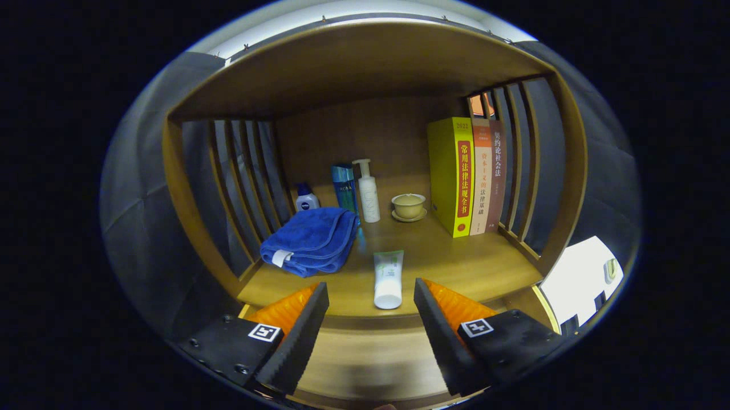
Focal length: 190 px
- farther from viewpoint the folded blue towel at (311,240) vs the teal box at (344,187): the teal box
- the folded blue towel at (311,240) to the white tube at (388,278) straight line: 16.1 centimetres
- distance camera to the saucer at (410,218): 46.6 centimetres
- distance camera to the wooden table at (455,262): 29.9 centimetres
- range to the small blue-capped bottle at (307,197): 48.0 centimetres
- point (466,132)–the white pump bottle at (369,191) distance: 27.9 centimetres
